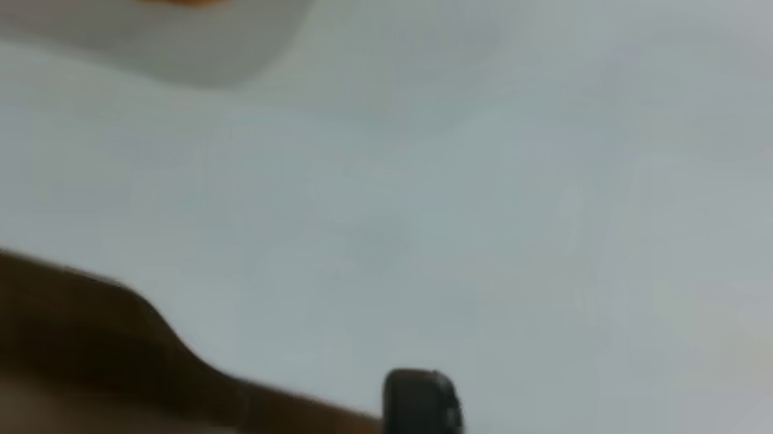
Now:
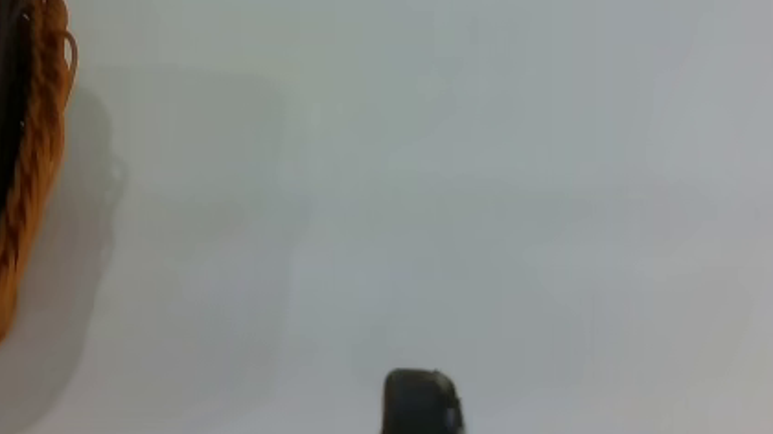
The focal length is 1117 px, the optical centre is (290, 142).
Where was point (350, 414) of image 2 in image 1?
[547, 159]
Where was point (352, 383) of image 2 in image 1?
[558, 130]
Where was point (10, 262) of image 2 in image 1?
out of view
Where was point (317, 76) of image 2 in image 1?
out of view
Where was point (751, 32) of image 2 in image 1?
out of view
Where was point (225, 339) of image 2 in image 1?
[444, 51]
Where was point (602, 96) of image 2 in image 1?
out of view
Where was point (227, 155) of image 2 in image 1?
out of view
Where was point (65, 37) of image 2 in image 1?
out of view
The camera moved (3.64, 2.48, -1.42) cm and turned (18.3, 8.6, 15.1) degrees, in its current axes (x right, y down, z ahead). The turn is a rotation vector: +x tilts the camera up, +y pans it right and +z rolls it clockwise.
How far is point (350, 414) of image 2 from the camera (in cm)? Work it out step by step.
Same point in image 1: (547, 159)
Lens distortion: small
With the camera's turn undone = (547, 159) rotated by (-18.3, -8.6, -15.1) degrees = (427, 473)
Shift in x = 427 - 350 = 77 px
Pixels from centre = 427 - 290 = 137 px
Depth = (focal length · move right - pixels from centre · move ahead) / shift = (1117 · 3.64 - 137 · (-1.42)) / 77 = (4065.88 - (-194.54)) / 77 = 4260.42 / 77 = 55.3 cm
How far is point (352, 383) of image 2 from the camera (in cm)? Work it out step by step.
Same point in image 1: (558, 130)
Lens distortion: small
With the camera's turn undone = (558, 130) rotated by (-18.3, -8.6, -15.1) degrees = (428, 440)
Shift in x = 428 - 352 = 76 px
Pixels from centre = 428 - 290 = 138 px
Depth = (focal length · move right - pixels from centre · move ahead) / shift = (1117 · 3.64 - 138 · (-1.42)) / 76 = (4065.88 - (-195.96)) / 76 = 4261.84 / 76 = 56.1 cm
